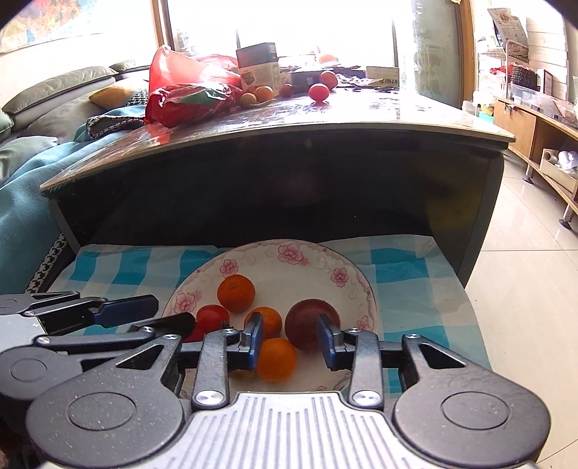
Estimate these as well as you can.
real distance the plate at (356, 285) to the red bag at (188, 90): 32.1 centimetres
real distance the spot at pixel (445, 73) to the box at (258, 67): 242.8 centimetres
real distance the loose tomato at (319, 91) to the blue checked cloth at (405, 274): 26.8 centimetres
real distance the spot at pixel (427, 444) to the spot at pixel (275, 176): 24.7 centimetres
